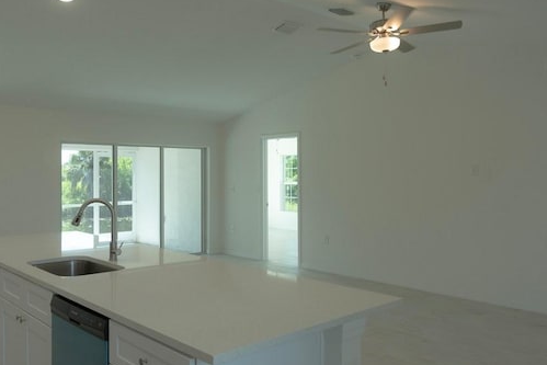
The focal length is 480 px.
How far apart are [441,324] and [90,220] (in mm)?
5175

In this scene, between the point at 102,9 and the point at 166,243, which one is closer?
the point at 102,9

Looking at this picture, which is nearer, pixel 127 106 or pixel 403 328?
pixel 403 328

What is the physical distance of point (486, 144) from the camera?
5.23 meters

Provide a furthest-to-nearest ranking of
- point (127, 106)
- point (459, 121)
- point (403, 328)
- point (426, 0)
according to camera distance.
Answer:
point (127, 106) > point (459, 121) > point (403, 328) > point (426, 0)

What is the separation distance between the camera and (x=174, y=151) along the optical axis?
26.4ft

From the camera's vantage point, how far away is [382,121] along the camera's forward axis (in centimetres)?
617

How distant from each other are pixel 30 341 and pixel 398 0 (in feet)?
11.1

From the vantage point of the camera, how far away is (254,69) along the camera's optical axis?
6171 mm

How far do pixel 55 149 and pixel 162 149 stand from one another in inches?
68.2

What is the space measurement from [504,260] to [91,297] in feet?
14.8

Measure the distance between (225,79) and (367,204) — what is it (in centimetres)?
251

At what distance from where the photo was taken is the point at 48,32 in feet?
14.5

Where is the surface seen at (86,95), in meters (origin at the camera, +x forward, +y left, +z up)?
(6.23, 2.43, 1.12)

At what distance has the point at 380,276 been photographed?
20.4 feet

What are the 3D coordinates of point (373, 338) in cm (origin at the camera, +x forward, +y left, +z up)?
(409, -85, -132)

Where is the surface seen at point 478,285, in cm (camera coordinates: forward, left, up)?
(534, -228, -114)

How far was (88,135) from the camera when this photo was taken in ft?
22.5

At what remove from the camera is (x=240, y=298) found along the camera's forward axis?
6.66 ft

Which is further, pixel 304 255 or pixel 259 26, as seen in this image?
pixel 304 255

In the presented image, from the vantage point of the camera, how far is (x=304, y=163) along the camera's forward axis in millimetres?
7177

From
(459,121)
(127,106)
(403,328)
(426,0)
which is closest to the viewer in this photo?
(426,0)

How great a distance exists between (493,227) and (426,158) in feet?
3.58
